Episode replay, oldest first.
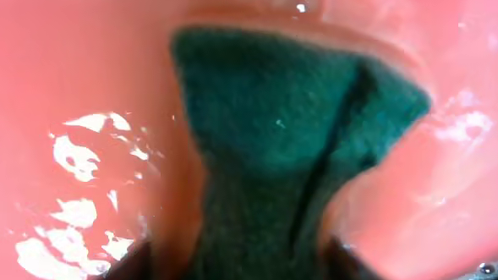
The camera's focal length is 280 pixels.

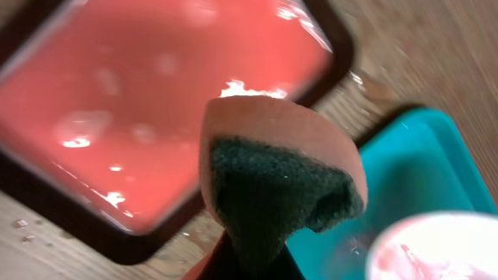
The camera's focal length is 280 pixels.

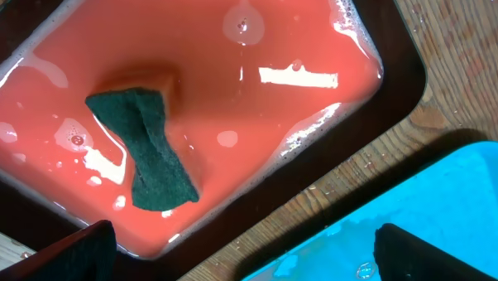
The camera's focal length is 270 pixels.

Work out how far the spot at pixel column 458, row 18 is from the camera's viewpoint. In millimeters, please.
196 mm
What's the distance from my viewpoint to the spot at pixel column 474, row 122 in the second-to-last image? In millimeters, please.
312 mm
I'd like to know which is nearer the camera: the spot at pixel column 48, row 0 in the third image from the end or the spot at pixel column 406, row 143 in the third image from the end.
the spot at pixel column 48, row 0 in the third image from the end
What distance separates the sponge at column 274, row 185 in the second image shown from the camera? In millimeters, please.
75 mm
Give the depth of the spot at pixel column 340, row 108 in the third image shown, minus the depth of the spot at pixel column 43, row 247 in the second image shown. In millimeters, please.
-61 mm
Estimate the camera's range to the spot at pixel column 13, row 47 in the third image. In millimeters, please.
151 mm
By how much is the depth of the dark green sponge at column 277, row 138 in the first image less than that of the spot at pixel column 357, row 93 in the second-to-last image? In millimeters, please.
199 mm
